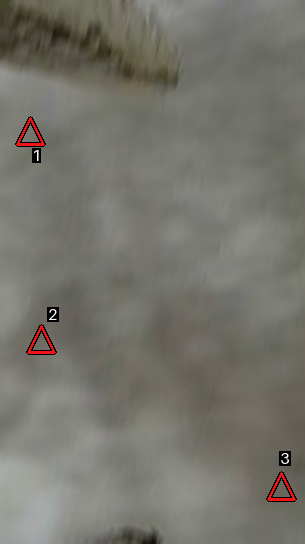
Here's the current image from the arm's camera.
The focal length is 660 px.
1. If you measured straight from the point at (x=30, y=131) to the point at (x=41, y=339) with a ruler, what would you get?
8 cm
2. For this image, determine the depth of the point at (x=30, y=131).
25 cm
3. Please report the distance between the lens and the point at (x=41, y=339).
24 cm
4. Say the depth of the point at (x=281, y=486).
19 cm
